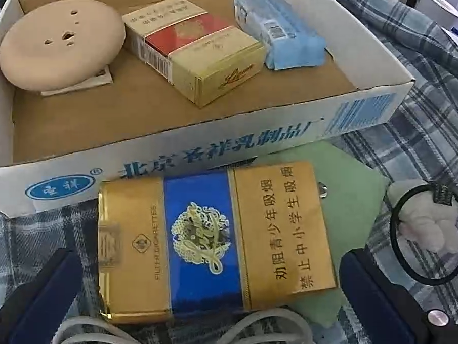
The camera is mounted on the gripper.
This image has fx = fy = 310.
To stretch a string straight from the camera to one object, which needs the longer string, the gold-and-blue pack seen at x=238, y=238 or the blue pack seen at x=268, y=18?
The blue pack
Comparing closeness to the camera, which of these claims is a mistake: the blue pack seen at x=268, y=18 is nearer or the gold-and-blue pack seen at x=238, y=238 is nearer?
The blue pack is nearer
